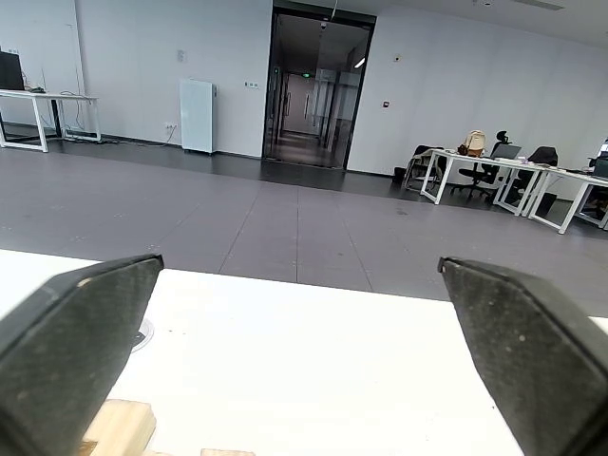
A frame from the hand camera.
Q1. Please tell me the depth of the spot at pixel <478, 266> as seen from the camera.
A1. 7.8 cm

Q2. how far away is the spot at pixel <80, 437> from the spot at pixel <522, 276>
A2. 10.9 cm

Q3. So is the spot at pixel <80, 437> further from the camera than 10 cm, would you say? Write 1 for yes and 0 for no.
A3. 0

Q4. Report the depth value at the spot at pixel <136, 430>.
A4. 19.5 cm

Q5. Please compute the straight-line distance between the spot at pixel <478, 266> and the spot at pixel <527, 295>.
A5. 1.6 cm

